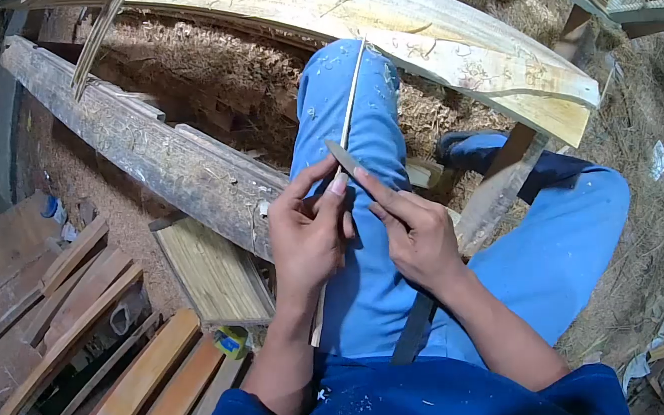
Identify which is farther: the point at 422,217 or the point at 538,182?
the point at 538,182

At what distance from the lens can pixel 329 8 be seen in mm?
359

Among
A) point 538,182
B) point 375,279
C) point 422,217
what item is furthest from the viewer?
point 538,182

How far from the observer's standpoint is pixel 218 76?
82.0 cm

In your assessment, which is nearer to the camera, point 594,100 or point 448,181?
point 594,100

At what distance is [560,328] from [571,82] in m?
0.381

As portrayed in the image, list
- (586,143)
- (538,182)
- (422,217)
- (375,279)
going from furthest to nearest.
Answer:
(586,143), (538,182), (375,279), (422,217)

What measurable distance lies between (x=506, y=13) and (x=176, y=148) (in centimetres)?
93.0

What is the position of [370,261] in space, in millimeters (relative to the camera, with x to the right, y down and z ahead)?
(41, 59, 329)

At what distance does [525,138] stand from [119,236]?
5.679ft

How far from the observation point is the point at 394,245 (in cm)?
31.7

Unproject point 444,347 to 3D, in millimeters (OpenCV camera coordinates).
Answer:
(139, 180, 343)

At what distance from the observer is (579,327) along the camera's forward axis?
981 mm

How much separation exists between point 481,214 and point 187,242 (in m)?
0.808

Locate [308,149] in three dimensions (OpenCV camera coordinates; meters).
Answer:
(-0.026, -0.064, 0.336)

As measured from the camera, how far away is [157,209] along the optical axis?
47.10 inches

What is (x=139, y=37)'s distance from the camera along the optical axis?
88.9 cm

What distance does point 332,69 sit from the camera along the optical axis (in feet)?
1.040

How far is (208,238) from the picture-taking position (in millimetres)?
838

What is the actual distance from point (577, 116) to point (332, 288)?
41.7 centimetres

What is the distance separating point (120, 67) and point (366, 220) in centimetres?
149.9

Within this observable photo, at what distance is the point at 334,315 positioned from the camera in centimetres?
35.0

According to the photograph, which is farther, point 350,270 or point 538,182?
point 538,182
